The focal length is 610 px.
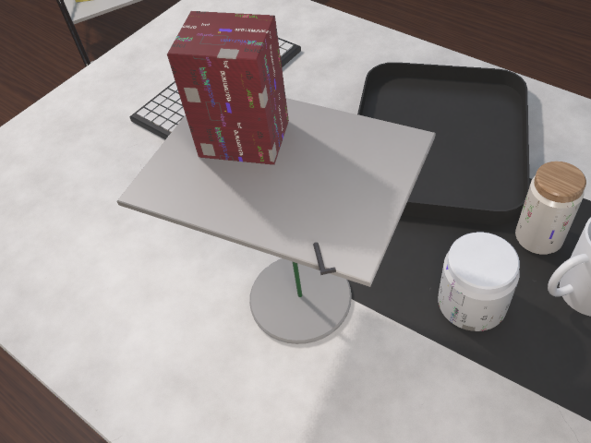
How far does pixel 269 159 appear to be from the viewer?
57.8 centimetres

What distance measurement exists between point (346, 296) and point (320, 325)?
51 millimetres

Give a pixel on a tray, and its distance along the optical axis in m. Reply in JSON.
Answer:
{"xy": [466, 140], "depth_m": 0.919}

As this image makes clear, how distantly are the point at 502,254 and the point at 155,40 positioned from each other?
79.4cm

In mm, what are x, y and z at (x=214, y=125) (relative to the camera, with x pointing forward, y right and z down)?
(557, -74, -89)

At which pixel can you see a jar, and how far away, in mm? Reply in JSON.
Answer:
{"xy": [478, 281], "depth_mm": 656}

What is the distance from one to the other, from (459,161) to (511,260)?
26.2 cm

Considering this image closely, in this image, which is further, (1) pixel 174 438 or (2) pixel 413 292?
(2) pixel 413 292

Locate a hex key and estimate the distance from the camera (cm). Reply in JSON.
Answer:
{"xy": [320, 261], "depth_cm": 50.4}

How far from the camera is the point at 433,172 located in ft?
2.904

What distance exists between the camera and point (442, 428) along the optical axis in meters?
0.658

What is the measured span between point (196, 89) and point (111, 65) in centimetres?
67.0

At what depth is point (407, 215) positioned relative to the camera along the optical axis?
843mm

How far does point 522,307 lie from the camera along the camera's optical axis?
739mm

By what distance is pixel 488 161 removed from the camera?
889mm

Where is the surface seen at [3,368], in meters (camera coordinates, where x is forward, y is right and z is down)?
(1.501, -0.718, 0.362)

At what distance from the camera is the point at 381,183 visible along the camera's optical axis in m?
0.557

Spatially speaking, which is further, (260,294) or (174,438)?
(260,294)

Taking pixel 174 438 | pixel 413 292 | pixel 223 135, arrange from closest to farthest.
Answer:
pixel 223 135, pixel 174 438, pixel 413 292

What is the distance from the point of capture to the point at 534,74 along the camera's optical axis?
78.73 inches
